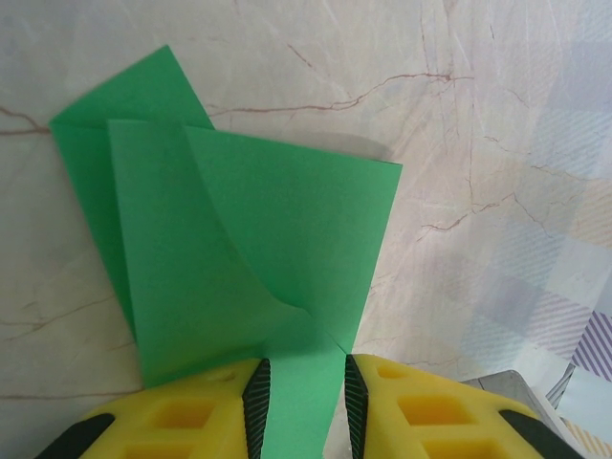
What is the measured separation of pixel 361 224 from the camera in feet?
0.317

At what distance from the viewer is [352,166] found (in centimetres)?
8.7

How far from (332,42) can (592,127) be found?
20.4 cm

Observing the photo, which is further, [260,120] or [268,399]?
[268,399]

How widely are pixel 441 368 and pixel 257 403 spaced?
0.125 metres

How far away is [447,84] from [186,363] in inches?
3.82

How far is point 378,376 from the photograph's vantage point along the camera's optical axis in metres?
0.075

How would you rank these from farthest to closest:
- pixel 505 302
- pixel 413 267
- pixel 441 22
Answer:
1. pixel 505 302
2. pixel 413 267
3. pixel 441 22

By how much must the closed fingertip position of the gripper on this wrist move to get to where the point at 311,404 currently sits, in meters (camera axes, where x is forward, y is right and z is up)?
(0.017, 0.002, -0.016)

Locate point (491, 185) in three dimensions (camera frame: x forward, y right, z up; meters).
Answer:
(0.144, 0.074, 0.017)

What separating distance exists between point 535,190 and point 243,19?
17.2 cm

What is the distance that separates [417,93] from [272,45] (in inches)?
1.84

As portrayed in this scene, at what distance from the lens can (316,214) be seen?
8.5 cm

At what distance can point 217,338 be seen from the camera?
0.079 meters

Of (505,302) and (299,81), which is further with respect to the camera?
(505,302)

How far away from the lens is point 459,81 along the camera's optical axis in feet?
0.351

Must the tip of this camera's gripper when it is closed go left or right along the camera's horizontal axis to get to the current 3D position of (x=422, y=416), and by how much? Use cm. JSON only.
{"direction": "right", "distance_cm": 2.2}

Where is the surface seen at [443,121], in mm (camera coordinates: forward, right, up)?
(108, 41, 32)

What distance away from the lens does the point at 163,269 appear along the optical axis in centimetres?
6.6

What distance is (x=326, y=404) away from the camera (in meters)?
0.115

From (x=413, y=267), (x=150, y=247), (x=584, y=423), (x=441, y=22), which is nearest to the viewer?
(x=150, y=247)

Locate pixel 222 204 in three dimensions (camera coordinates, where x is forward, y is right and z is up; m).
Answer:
(0.069, -0.014, 0.005)

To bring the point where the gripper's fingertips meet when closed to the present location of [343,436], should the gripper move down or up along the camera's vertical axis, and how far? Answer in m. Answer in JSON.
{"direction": "down", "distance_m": 0.039}

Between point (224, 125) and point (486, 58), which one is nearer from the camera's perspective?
point (224, 125)

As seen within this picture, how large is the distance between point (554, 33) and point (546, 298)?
0.206m

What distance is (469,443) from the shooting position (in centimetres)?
5.6

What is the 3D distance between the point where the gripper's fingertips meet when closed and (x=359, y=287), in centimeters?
2.8
